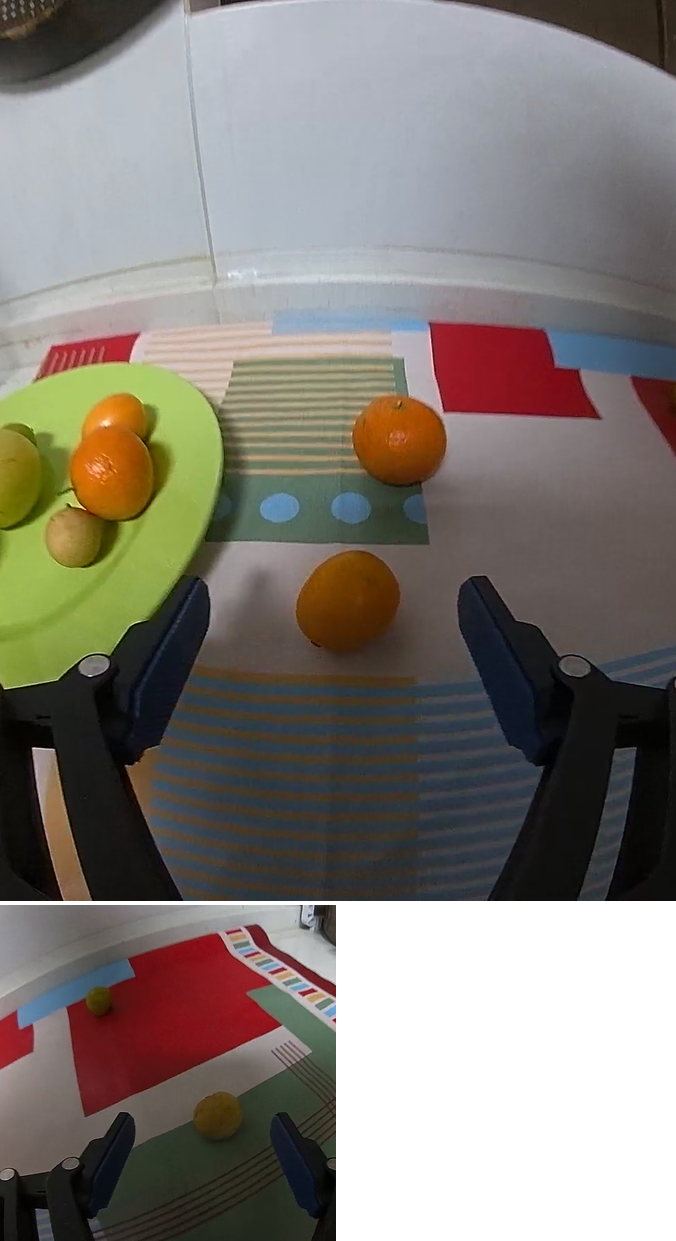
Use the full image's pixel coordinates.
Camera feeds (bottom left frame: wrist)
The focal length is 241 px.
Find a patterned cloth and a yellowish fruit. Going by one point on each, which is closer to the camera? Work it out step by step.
Patterned cloth: at (161, 1035), depth: about 20.4 cm
Yellowish fruit: at (217, 1114), depth: about 12.6 cm
Compare the depths: 12.6 < 20.4
Closer: yellowish fruit
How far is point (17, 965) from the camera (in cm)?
22.3
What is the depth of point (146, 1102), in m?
0.16
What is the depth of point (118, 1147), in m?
0.09
